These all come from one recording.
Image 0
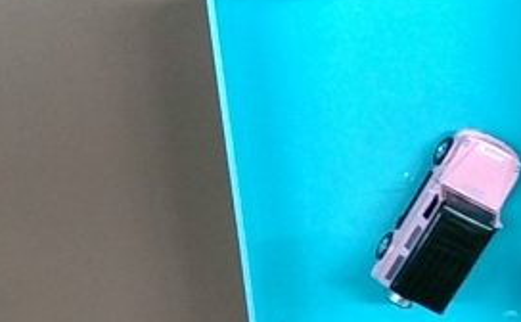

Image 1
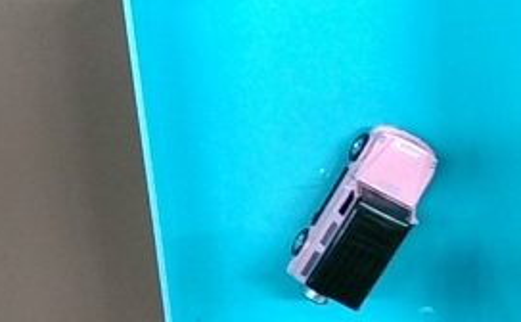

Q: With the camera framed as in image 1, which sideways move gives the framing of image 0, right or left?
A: left
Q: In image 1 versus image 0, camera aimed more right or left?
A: right
